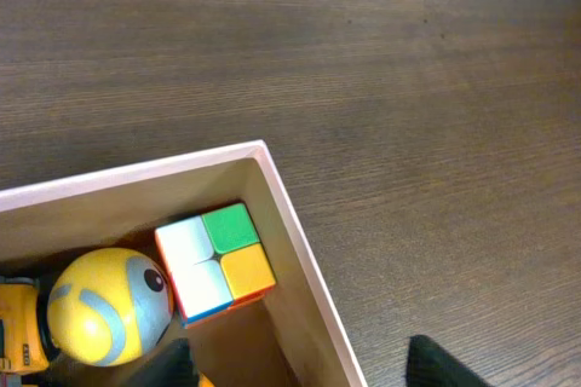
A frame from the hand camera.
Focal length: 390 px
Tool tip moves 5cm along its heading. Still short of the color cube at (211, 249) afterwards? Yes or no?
Yes

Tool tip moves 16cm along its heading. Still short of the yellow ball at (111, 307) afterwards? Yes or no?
No

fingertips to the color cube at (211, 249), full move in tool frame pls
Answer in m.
Shift 0.049m left, 0.034m down and 0.109m forward.

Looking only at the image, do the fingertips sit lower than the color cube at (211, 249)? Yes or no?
Yes.

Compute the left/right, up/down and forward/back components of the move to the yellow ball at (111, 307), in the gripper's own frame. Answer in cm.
Go 8.7cm left, 4.3cm down and 7.1cm forward.

